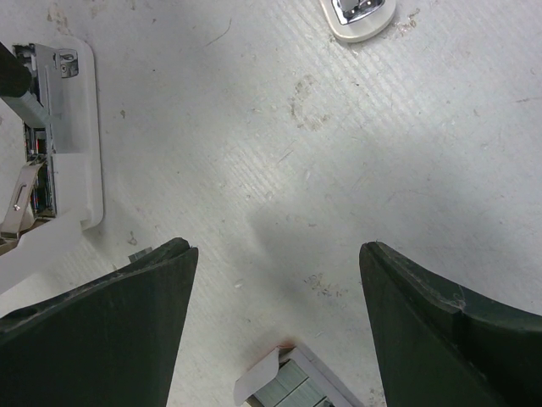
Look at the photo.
Pixel (196, 177) or pixel (512, 154): which one is nearer the camera? -> Pixel (512, 154)
What is the depth value of pixel (48, 200)? -> About 190 millimeters
What's the distance to pixel (242, 123) from the camera position? -> About 185 millimeters
Find the depth of pixel (163, 197). -> About 204 millimeters
What is the depth value of pixel (30, 135)? -> About 188 millimeters
